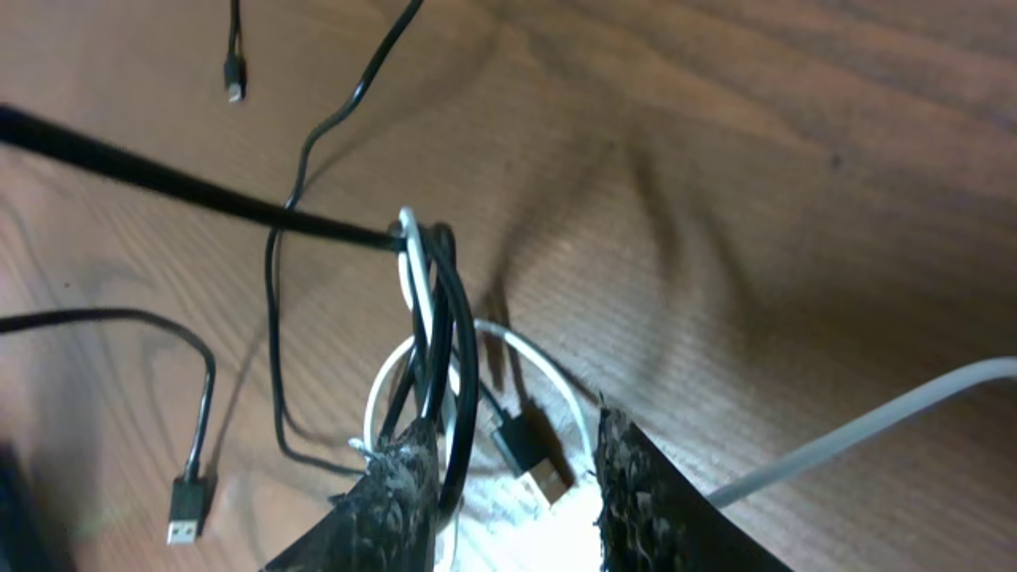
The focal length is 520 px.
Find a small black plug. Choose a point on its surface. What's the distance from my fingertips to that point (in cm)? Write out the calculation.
Where the fingertips would meet: pixel (502, 473), depth ≈ 9.5 cm
Small black plug: pixel (234, 69), depth ≈ 27.8 cm
Forward = object depth - fingertip depth = 27.8 - 9.5 = 18.3 cm
Right of the fingertips ≈ -14.6 cm
Down from the fingertips ≈ -15.1 cm
Total distance = √(forward² + right² + down²) = √(18.3² + (-14.6)² + (-15.1)²) = 27.9 cm
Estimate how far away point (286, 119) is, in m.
0.26
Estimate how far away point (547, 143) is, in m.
0.18
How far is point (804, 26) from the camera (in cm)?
14.3
